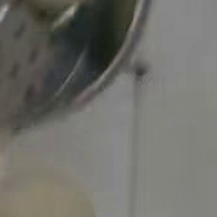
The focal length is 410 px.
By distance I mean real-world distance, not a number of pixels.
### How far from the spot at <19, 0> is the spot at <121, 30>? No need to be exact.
9 cm

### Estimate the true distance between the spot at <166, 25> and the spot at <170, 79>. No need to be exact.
8 cm

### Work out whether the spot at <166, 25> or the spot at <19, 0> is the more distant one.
The spot at <166, 25>

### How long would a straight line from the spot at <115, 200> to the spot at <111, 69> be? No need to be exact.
29 cm

